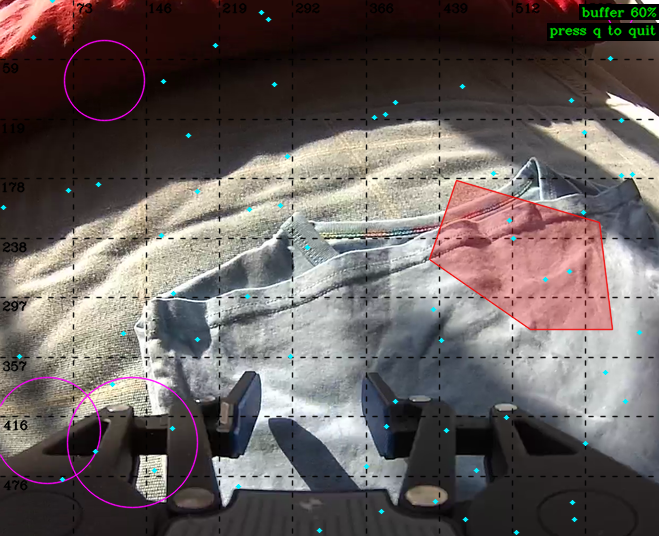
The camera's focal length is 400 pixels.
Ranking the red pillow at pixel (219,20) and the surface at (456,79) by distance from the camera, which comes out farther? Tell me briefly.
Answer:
The surface at (456,79) is further away.
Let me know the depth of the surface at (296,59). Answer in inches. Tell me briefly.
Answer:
15.3 inches or so.
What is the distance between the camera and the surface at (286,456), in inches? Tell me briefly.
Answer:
It's about 6.1 inches away.
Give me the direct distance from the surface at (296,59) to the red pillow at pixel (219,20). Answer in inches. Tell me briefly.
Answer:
Around 3.8 inches, point to point.
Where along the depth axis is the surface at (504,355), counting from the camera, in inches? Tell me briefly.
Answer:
Approximately 7.3 inches.
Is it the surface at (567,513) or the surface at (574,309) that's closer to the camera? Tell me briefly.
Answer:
That would be the surface at (567,513).
